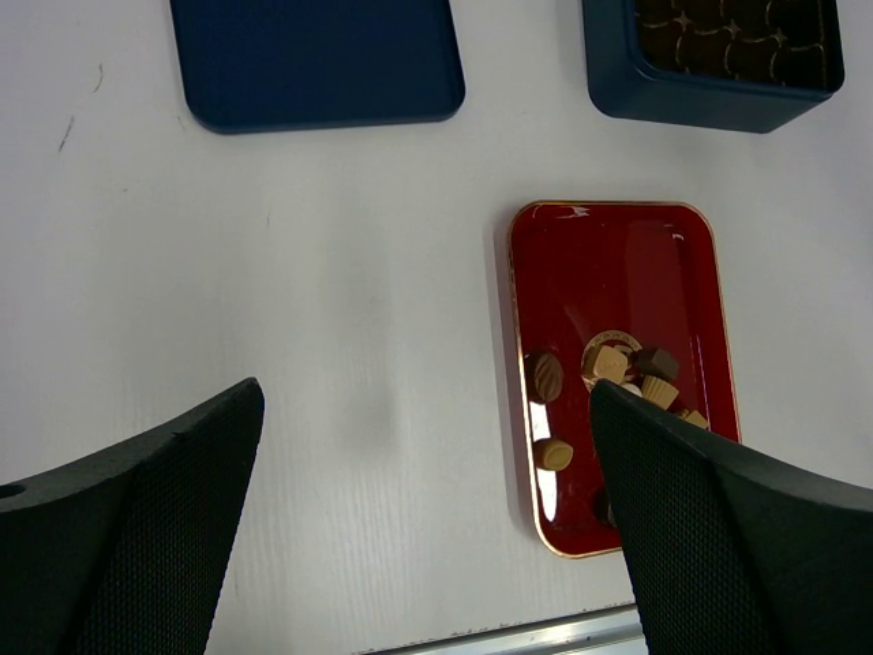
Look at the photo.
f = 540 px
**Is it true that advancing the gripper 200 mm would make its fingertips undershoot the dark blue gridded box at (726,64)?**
yep

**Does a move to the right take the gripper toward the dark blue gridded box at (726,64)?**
yep

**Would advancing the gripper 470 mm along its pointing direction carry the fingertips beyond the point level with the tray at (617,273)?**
yep

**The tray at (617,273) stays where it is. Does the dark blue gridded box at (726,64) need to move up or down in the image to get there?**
down

